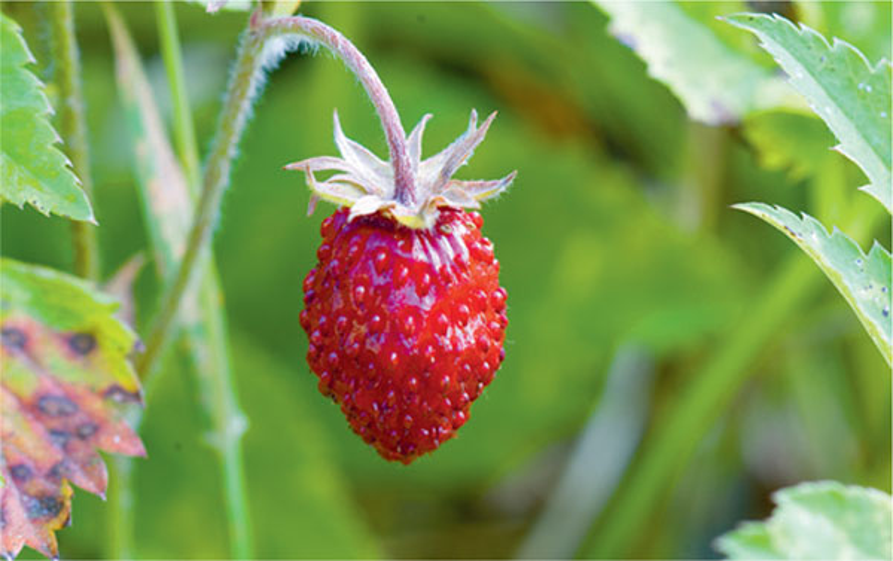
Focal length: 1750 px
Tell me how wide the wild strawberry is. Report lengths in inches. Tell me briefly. About 0.5 in, judging by the image.
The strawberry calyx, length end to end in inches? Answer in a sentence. It comes to about 0.5 in.
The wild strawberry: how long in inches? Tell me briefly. Maybe 0.8 in.
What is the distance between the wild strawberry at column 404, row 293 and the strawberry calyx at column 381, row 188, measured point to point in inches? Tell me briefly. Best guess: 0.3 in.
